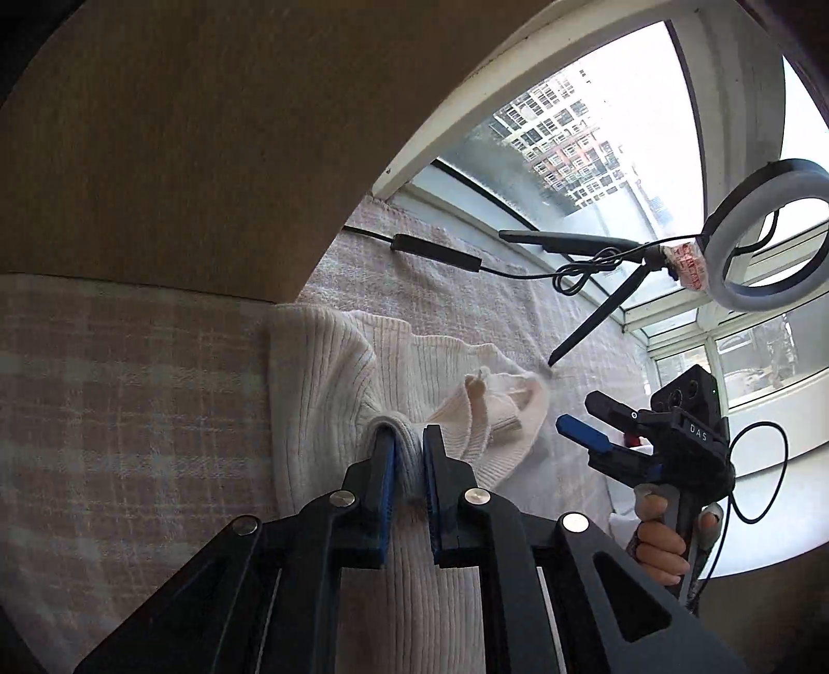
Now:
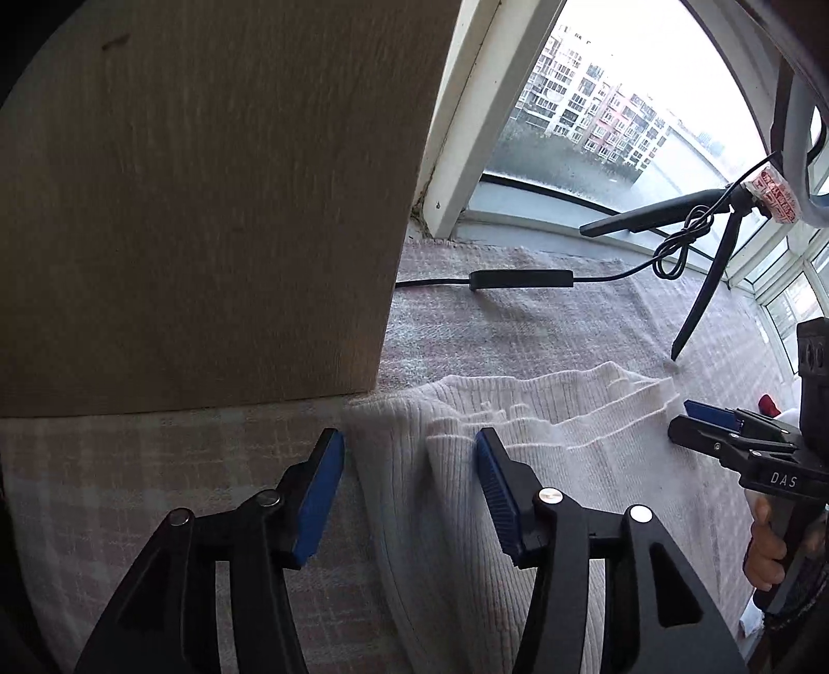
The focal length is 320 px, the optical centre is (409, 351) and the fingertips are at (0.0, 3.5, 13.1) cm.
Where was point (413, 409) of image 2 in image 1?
[329, 323]
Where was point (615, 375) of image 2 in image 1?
[493, 356]
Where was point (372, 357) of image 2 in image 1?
[302, 277]
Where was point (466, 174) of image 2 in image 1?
[422, 154]
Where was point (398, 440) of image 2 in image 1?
[313, 345]
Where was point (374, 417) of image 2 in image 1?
[296, 322]
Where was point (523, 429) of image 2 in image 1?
[407, 373]
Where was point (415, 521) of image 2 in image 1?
[312, 421]
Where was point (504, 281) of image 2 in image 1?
[421, 250]
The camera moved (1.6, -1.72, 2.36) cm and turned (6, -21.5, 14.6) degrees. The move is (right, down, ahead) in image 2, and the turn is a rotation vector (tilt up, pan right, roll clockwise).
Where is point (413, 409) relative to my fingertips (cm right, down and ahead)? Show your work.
Same point in image 1: (329, 323)
Lens distortion: small
Without the rotation = (329, 323) rotated by (-6, 21.5, -14.6) degrees = (450, 362)
Parallax in y = 362 − 409 = -47 px
Pixels from centre = 362 − 351 = 11 px
Depth = (focal length × move down − pixels from centre × move ahead) / parallax = (320 × (-1.72) − 11 × 2.36) / (-47) = (-550.4 − 25.96) / (-47) = -576.36 / (-47) = 12.3 cm
Right of the camera = (x − centre x) × depth / focal length = (413 − 409) × 12.3 / 320 = 0.2 cm
Down from the camera = (y − centre y) × depth / focal length = (409 − 351) × 12.3 / 320 = 2.2 cm
From the fingertips = (right, down, depth) − fingertips = (0.2, 2.2, 12.3) − (0.0, 3.5, 13.1) = (0.2, -1.3, -0.8) cm
Is that point where the fingertips would close? maybe
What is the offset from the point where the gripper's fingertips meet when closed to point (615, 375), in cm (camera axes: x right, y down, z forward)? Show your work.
Same point in image 1: (493, 356)
Lens distortion: too large to triangulate
Depth by eye ≈ 19.2 cm
Right of the camera ≈ 14.5 cm
Down from the camera ≈ 1.7 cm
From the fingertips = (right, down, depth) − fingertips = (14.5, 1.7, 19.2) − (0.0, 3.5, 13.1) = (14.5, -1.8, 6.1) cm
Is that point where the fingertips would close? no
